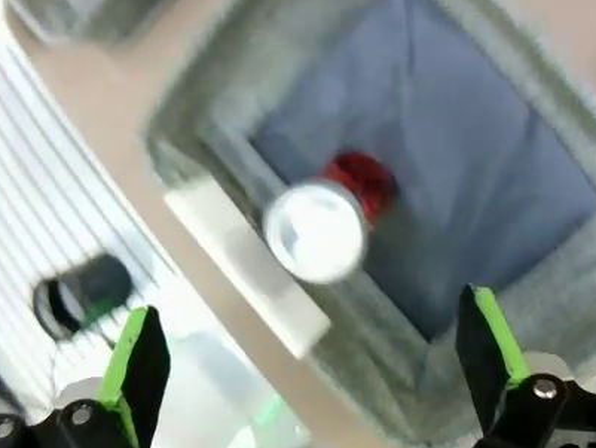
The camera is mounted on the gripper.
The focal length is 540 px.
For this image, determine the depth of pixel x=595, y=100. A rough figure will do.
23 centimetres
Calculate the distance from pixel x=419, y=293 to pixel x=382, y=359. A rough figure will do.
6 centimetres
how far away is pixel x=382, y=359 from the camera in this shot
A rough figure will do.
39 centimetres
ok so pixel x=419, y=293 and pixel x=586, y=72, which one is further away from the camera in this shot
pixel x=419, y=293
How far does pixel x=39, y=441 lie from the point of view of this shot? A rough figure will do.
10 centimetres
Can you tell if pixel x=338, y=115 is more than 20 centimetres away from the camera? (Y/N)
Y
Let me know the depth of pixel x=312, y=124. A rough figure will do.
38 centimetres
